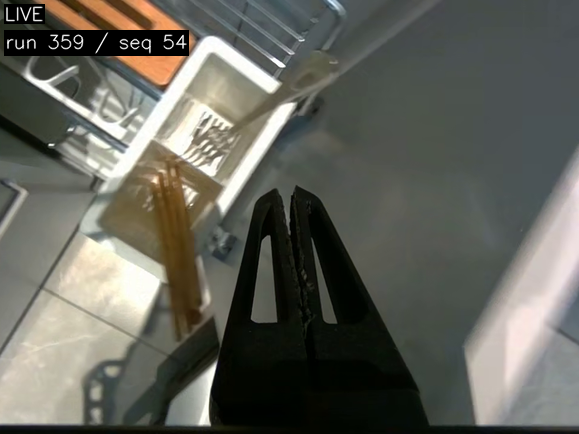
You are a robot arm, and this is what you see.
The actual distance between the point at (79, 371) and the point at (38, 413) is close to 13 cm.
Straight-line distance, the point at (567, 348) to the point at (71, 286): 117 cm.
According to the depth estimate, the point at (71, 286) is 81 cm from the camera.
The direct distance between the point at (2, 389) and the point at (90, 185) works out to 51 cm.
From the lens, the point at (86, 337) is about 82 cm away.
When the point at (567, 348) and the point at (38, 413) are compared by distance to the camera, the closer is the point at (38, 413).
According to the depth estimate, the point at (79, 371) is 82 cm from the camera.
